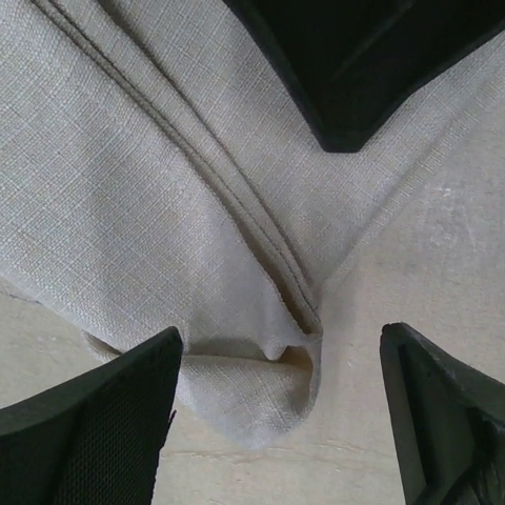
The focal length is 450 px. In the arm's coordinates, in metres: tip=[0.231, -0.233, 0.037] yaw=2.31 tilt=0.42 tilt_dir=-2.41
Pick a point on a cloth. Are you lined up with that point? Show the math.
Cloth: pixel (83, 132)
Where the gripper would land: (289, 318)
Gap right in the picture ≈ -0.067 m
Gap up in the picture ≈ 0.061 m
Picture right, in the arm's axes = (cos(yaw), sin(yaw)) = (cos(2.31), sin(2.31)) = (-0.674, 0.739)
Picture up, in the arm's axes = (-sin(yaw), cos(yaw)) = (-0.739, -0.674)
Move = gap right × picture right + gap up × picture up = -0.067 × (-0.674, 0.739) + 0.061 × (-0.739, -0.674) = (0.000, -0.091) m
Target = tip + move = (0.231, -0.233) + (0.000, -0.091) = (0.231, -0.324) m
Distance to move = √(0.000² + (-0.091)²) = 0.091 m
Lined up (within 0.02 m)? 0.091 ≥ 0.02, so no
